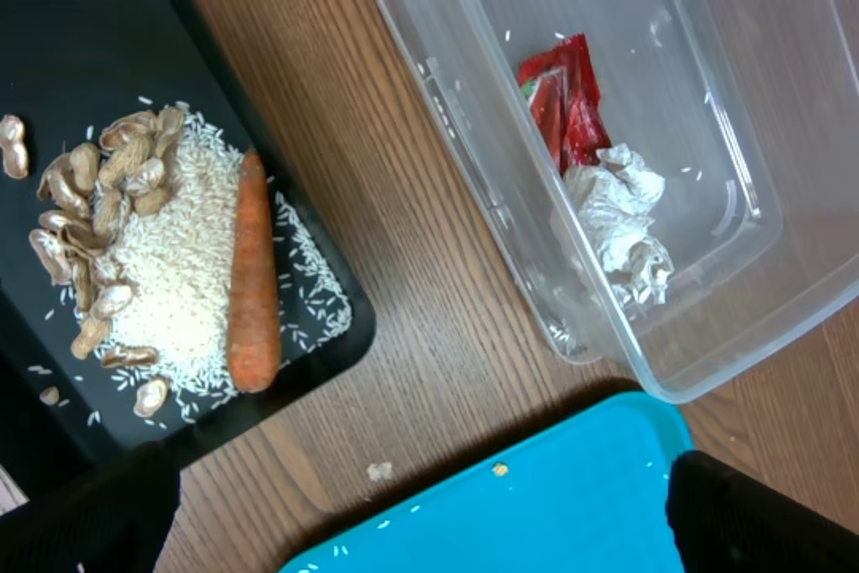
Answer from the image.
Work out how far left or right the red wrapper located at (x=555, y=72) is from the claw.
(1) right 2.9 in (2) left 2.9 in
1
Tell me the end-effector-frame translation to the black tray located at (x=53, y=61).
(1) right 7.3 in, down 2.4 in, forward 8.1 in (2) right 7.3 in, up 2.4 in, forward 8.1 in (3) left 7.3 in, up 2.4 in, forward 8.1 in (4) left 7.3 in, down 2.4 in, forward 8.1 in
3
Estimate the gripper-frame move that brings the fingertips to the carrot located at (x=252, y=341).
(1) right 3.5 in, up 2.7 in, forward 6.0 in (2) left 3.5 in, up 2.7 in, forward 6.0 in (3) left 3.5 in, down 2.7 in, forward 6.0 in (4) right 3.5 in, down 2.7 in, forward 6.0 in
3
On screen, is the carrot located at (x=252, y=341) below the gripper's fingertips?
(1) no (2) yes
1
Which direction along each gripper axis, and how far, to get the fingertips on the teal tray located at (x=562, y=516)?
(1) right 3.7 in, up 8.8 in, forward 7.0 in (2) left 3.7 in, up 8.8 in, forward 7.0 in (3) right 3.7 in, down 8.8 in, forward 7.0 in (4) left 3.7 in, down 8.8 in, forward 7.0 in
3
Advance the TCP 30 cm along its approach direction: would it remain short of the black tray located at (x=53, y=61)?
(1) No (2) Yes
1
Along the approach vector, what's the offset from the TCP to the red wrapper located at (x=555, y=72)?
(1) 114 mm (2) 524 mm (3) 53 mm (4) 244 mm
4
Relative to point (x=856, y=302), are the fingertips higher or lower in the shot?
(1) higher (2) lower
2
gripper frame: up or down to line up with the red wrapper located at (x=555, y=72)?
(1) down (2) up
2
